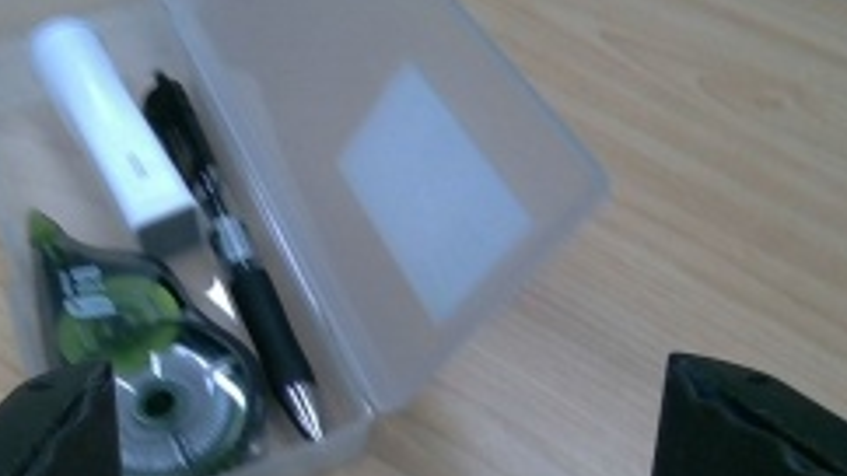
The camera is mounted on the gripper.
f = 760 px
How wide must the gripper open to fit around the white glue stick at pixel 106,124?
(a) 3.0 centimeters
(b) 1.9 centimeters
(b) 1.9 centimeters
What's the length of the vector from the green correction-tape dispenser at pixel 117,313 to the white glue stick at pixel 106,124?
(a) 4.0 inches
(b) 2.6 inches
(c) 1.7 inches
(b) 2.6 inches
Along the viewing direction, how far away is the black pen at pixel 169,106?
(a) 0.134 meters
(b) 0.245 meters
(b) 0.245 meters
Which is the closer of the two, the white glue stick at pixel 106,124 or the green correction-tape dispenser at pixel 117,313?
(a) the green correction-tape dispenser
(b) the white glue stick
(a) the green correction-tape dispenser
